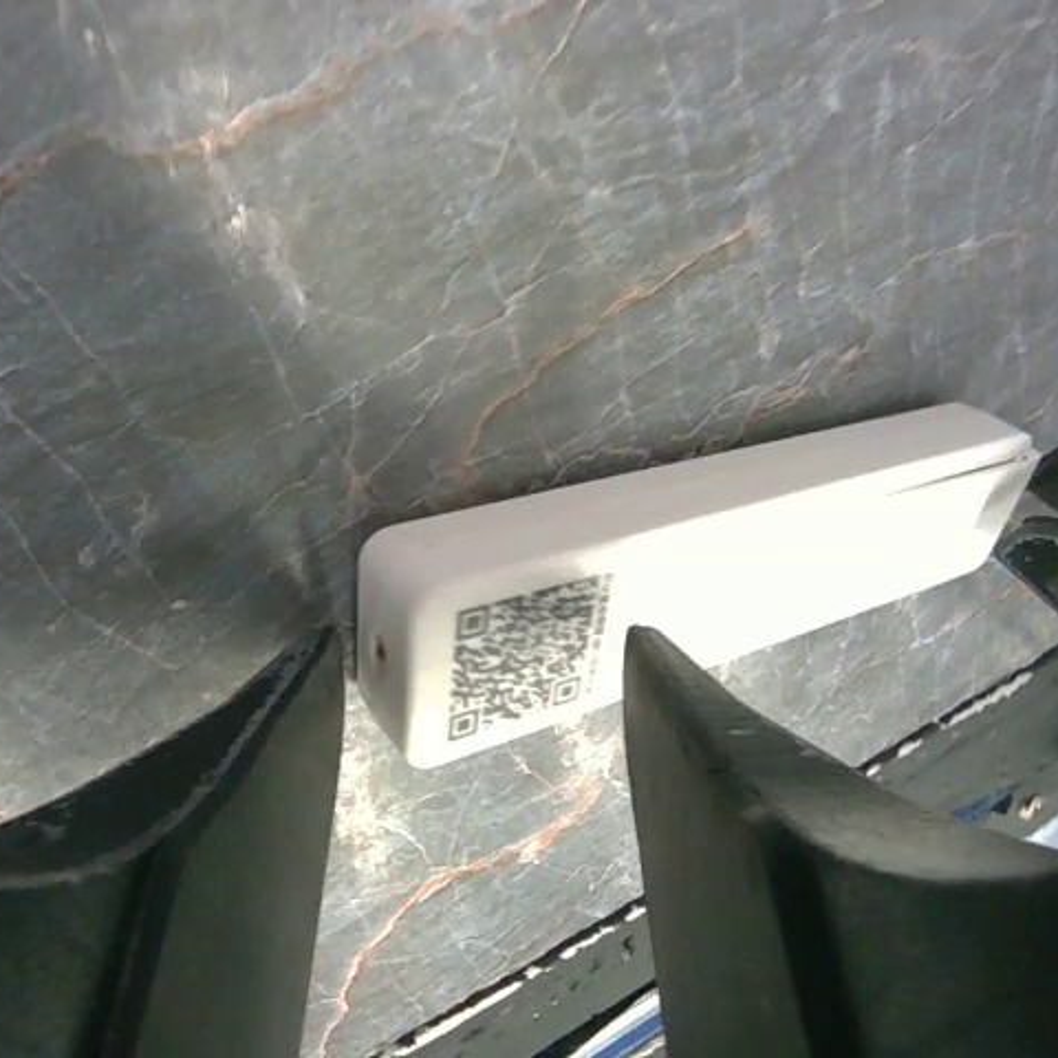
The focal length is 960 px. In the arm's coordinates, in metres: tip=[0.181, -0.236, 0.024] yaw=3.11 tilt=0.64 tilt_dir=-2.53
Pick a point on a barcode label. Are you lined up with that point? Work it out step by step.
Barcode label: at (527, 640)
Where the gripper would land if lowered vertically: (480, 651)
Error right in the picture ~ 0.006 m
Error up in the picture ~ 0.002 m
Picture right, in the arm's axes = (cos(yaw), sin(yaw)) = (cos(3.11), sin(3.11)) = (-1.000, 0.032)
Picture up, in the arm's axes = (-sin(yaw), cos(yaw)) = (-0.032, -1.000)
Move = error right * picture right + error up * picture up = 0.006 * (-1.000, 0.032) + 0.002 * (-0.032, -1.000) = (-0.006, -0.002) m
New position = tip + move = (0.181, -0.236) + (-0.006, -0.002) = (0.175, -0.238) m
Length of the move = sqrt((-0.006)**2 + (-0.002)**2) = 0.006 m
Lined up (within 0.02 m)? 0.006 < 0.02, so yes
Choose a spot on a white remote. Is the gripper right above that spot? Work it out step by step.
White remote: at (735, 549)
Where the gripper would land if lowered vertically: (480, 651)
Error right in the picture ~ 0.048 m
Error up in the picture ~ 0.006 m
Picture right, in the arm's axes = (cos(yaw), sin(yaw)) = (cos(3.11), sin(3.11)) = (-1.000, 0.032)
Picture up, in the arm's axes = (-sin(yaw), cos(yaw)) = (-0.032, -1.000)
Move = error right * picture right + error up * picture up = 0.048 * (-1.000, 0.032) + 0.006 * (-0.032, -1.000) = (-0.048, -0.004) m
New position = tip + move = (0.181, -0.236) + (-0.048, -0.004) = (0.133, -0.240) m
Length of the move = sqrt((-0.048)**2 + (-0.004)**2) = 0.048 m
Lined up (within 0.02 m)? 0.048 >= 0.02, so no
